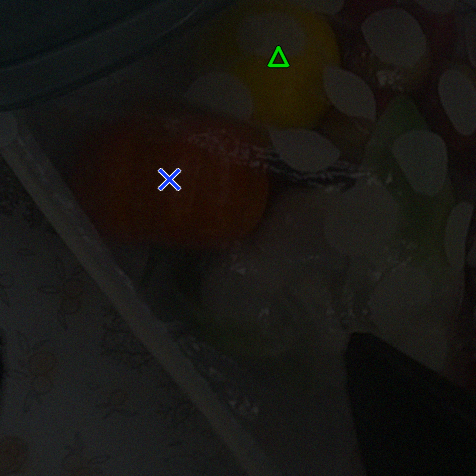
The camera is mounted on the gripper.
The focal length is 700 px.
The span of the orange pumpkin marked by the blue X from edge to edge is 2 in.
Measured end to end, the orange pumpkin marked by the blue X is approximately 3 in.
